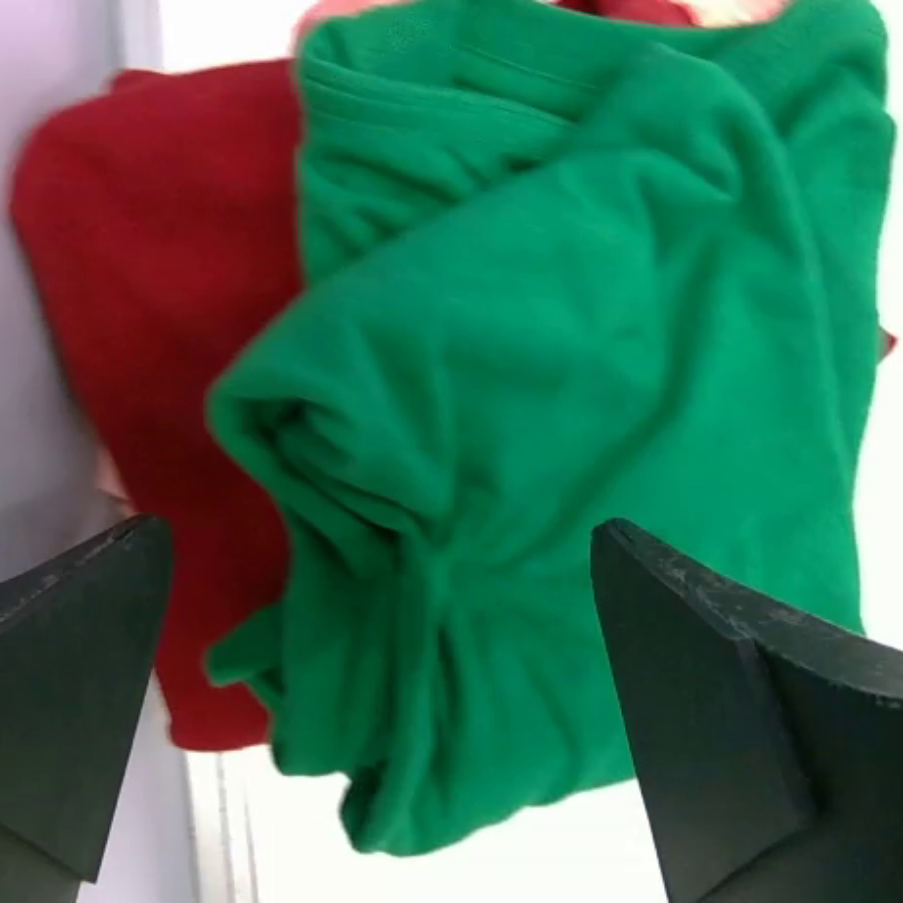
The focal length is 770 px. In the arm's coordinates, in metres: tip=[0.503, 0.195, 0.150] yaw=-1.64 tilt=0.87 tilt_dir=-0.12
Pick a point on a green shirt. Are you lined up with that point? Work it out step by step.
Green shirt: at (587, 307)
Going straight down, the gripper lands at: (380, 517)
Gap right in the image: about 0.045 m
Gap up in the image: about 0.045 m
Image right, in the arm's axes = (cos(yaw), sin(yaw)) = (cos(-1.64), sin(-1.64)) = (-0.069, -0.998)
Image up, in the arm's axes = (-sin(yaw), cos(yaw)) = (0.998, -0.069)
Move = gap right * image right + gap up * image up = 0.045 * (-0.069, -0.998) + 0.045 * (0.998, -0.069) = (0.042, -0.048) m
Target = tip + move = (0.503, 0.195) + (0.042, -0.048) = (0.545, 0.147) m
Distance to move = sqrt(0.042^2 + (-0.048)^2) = 0.064 m
Lined up (within 0.02 m)? 0.064 >= 0.02, so no
